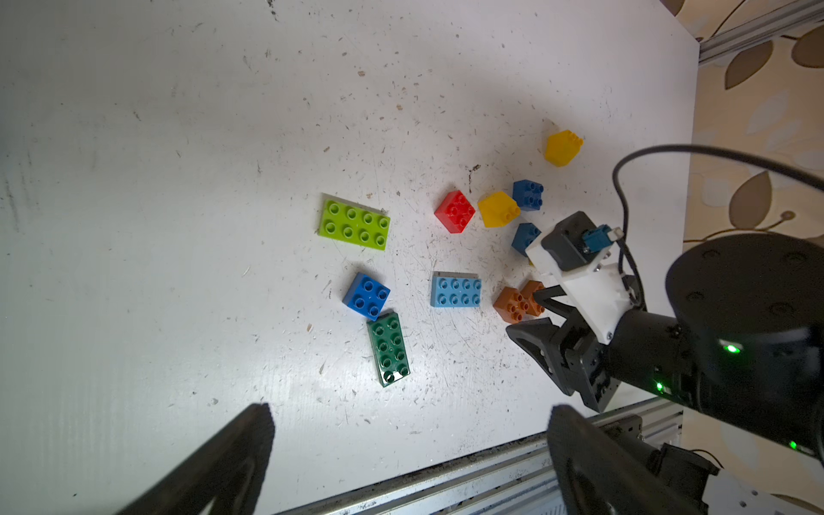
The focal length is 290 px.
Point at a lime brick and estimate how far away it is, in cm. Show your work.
Pixel: (355, 224)
Edges: (321, 215), (388, 232)
Size in the image = √((388 - 321)² + (232 - 215)²) = 69 px
Actual size ≈ 6.3 cm
Depth = focal length · actual size / size in the image = 290 · 6.3 / 69 = 26.5 cm
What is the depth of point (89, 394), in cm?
19.3
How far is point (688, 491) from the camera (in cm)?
36.4
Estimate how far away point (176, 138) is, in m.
0.21
